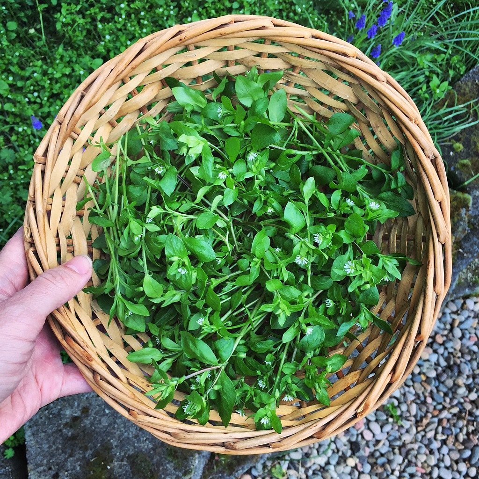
Work out how long the green leaf at (226, 397) is.
3.4 cm
The green leaf at (226, 397) width?
1.1 cm
Camera-to-green leaf at (226, 397) range?
41.5 cm
